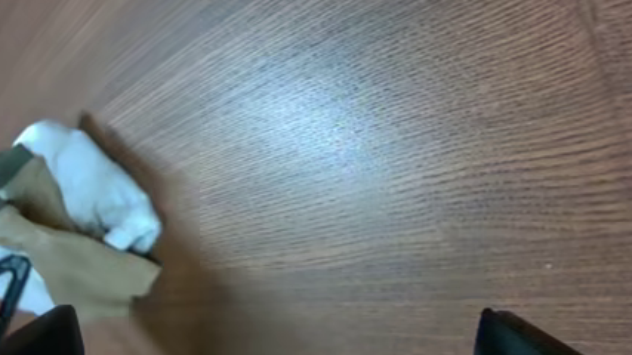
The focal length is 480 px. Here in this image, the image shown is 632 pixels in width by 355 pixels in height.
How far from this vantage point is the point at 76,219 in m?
0.354

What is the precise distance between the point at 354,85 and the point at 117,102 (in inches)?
8.41

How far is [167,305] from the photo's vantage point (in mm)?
378

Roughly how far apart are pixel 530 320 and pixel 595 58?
0.107 metres

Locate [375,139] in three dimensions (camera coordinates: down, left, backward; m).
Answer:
(-0.018, -0.028, -0.230)

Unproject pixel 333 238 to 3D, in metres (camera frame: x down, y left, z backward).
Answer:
(0.033, -0.009, -0.259)

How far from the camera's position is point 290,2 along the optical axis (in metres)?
0.239

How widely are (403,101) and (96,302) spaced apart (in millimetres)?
283

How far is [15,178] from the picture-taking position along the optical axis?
0.329 metres

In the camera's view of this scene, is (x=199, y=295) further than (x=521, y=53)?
Yes

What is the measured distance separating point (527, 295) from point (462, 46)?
105 millimetres

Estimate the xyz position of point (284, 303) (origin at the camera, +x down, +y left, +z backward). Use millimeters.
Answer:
(76, 19, -294)

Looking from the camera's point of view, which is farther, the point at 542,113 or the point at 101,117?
the point at 101,117

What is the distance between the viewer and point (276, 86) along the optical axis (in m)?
0.259

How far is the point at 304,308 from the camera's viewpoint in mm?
285

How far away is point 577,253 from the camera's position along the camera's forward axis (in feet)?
0.619

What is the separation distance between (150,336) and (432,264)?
11.08 inches

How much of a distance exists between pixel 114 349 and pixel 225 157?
274mm

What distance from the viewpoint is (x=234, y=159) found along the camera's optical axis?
0.292 metres

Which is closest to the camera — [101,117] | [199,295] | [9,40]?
[199,295]

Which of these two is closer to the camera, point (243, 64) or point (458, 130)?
point (458, 130)

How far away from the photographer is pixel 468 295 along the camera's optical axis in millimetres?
220

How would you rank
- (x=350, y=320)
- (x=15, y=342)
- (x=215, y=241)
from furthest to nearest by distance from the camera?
(x=215, y=241) → (x=350, y=320) → (x=15, y=342)
